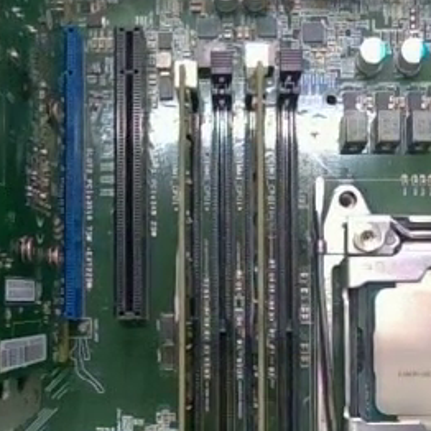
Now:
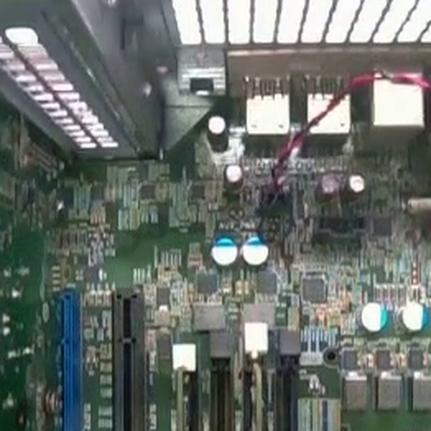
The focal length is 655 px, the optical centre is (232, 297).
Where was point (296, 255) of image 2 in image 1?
[296, 1]
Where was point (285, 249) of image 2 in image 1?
out of view
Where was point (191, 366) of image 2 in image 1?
[193, 83]
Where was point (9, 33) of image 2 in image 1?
out of view
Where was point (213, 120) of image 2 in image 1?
out of view
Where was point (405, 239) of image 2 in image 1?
out of view
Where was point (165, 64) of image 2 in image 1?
out of view
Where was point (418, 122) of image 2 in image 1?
out of view
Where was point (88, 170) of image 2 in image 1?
out of view
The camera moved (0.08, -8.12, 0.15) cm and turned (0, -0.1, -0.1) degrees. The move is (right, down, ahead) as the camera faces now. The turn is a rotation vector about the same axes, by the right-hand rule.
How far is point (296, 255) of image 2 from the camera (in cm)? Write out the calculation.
Same point in image 1: (296, 1)
Lens distortion: small
Without the rotation = (296, 1) rotated by (0, 0.1, 0.1) degrees = (298, 1)
Disparity in y = 1 - 255 = -254 px
Pixels from centre = 1 - 297 = -296 px
Depth = (focal length × move down - pixels from centre × move ahead) / disparity = (655 × (-8.12) - (-296) × 0.15) / (-254) = (-5318.6 - (-44.4)) / (-254) = -5274.2 / (-254) = 20.8 cm
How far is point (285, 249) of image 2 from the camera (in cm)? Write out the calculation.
Same point in image 1: out of view, so can't triangulate
Estimated depth ≈ 20.6 cm
